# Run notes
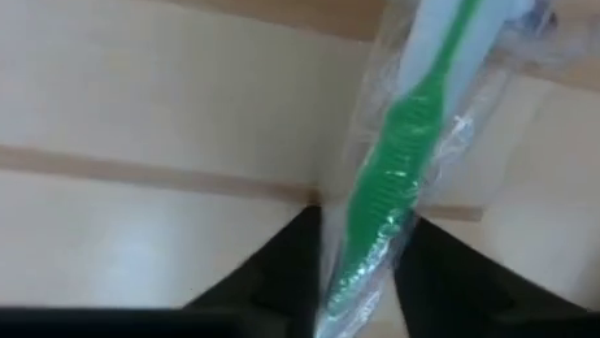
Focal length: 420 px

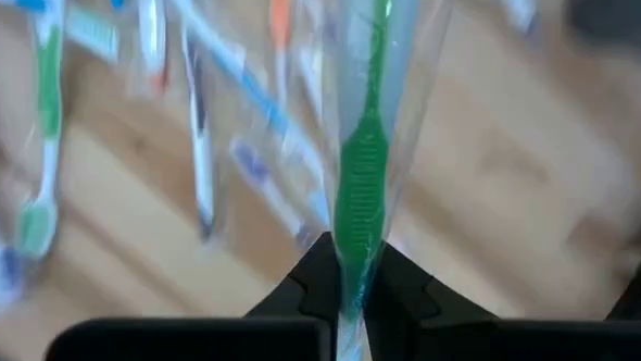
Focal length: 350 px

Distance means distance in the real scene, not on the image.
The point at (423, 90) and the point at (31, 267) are 250 millimeters apart.
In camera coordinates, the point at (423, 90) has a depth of 228 millimeters.
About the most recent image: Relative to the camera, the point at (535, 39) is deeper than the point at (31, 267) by 55 millimeters.
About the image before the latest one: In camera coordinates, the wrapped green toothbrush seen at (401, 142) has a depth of 79 millimeters.
